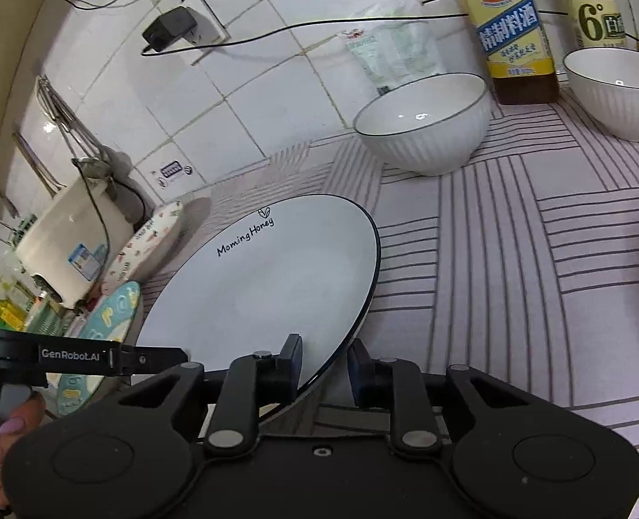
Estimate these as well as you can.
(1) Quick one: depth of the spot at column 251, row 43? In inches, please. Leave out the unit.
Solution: 14.8
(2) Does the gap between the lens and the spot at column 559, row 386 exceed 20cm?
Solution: no
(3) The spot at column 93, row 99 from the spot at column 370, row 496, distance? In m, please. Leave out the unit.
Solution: 0.745
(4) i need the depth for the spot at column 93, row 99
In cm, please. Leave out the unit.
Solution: 49.2
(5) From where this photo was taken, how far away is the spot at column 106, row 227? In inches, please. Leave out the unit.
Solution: 22.8
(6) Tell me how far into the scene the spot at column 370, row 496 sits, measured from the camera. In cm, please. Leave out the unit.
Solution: 4.3
